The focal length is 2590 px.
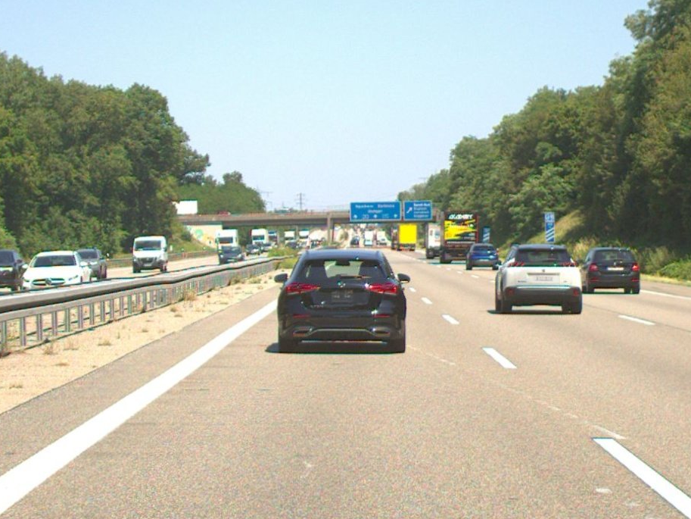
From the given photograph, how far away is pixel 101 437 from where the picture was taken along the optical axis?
19.2 meters

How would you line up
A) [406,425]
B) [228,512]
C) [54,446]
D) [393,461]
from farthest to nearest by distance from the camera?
[406,425] → [54,446] → [393,461] → [228,512]

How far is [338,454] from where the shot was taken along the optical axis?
58.6 ft

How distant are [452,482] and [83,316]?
2688cm

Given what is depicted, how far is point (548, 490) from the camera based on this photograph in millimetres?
15256

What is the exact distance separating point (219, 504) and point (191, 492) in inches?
22.9

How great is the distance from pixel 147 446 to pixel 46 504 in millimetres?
3919

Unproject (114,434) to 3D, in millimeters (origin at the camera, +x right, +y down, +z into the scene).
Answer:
(-1714, 1286, 19252)

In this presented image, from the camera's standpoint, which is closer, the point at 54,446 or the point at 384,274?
the point at 54,446

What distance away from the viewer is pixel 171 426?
2026 cm

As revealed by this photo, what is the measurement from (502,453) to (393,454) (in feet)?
2.54

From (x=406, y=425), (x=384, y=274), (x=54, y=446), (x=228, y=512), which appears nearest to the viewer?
(x=228, y=512)

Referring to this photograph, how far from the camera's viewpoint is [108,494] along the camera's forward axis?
15.0 metres

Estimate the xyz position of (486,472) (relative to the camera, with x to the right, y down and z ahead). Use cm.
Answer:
(90, 135, 1656)

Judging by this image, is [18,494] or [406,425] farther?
[406,425]

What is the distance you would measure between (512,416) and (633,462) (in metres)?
4.40

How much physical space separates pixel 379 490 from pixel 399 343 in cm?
1844

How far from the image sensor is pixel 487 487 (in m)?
15.6

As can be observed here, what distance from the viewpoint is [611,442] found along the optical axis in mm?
19020

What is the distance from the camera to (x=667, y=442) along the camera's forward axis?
19.1m

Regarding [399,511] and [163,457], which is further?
[163,457]

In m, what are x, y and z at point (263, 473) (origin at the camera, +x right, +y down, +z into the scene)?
(-0.52, 1.34, 16.36)

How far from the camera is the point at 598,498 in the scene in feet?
48.9
